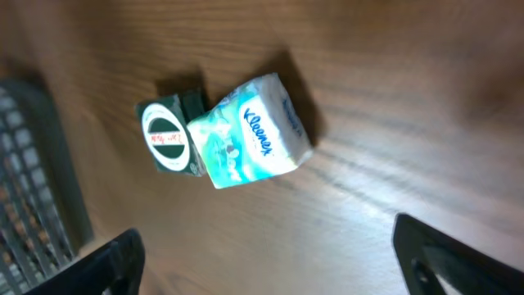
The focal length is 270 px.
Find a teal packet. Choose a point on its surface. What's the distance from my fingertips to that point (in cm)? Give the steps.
Where the fingertips would meet: at (259, 244), depth ~ 9.5 cm
Teal packet: at (248, 134), depth ~ 15.0 cm
Forward = object depth - fingertip depth = 15.0 - 9.5 = 5.5 cm
Right of the fingertips ~ -0.6 cm
Down from the fingertips ~ -4.1 cm
Distance = sqrt(forward**2 + right**2 + down**2) = sqrt(5.5**2 + (-0.6)**2 + (-4.1)**2) = 6.9 cm
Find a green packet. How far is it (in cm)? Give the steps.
Position in the image: (164, 114)
Edge pixels: (166, 96), (185, 173)
Size in pixels = sqrt((185 - 166)**2 + (173 - 96)**2) = 79 px
Physical size ~ 6.2 cm
Distance from the camera = focal length * physical size / size in pixels = 270 * 6.2 / 79 = 21.2 cm
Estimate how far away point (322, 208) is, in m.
0.177
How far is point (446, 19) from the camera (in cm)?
10.8
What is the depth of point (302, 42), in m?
0.146
